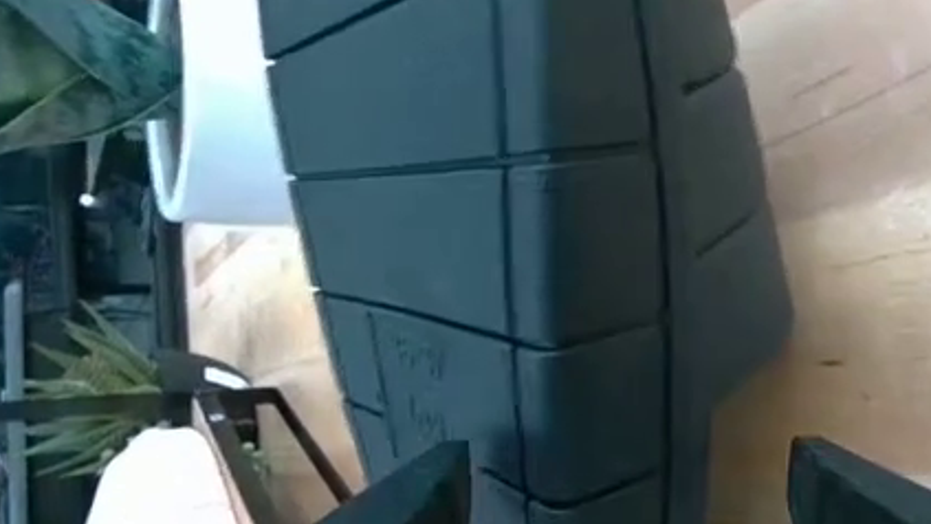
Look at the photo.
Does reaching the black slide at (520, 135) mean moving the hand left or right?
Left
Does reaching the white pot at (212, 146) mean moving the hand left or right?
Left
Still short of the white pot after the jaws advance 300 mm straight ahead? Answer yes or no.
No
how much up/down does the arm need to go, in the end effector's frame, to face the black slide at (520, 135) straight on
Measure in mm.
Up by 49 mm
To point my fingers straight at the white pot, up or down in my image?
Up
